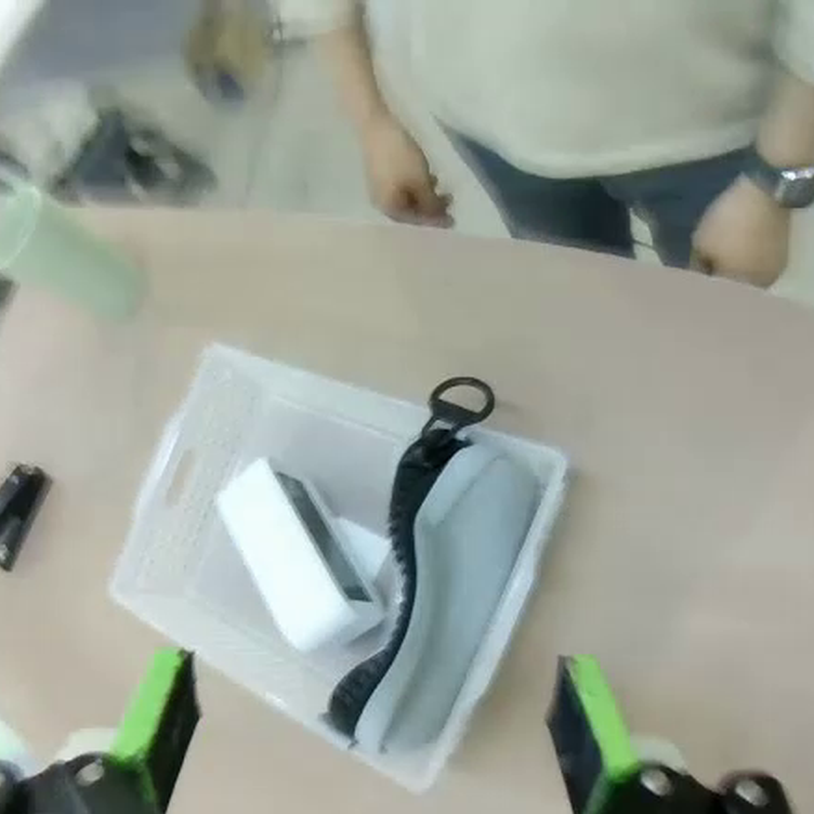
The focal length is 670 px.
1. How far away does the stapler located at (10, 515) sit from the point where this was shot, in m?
Roughly 0.659 m from the viewpoint.
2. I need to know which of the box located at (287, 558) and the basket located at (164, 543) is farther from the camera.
The basket is farther.
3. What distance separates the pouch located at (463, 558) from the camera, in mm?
About 379 mm from the camera.
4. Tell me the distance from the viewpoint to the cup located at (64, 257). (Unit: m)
Maybe 0.575 m.
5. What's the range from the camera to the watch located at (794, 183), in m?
0.368 m or so.
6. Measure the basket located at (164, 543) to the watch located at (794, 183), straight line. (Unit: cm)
About 55.6 cm apart.
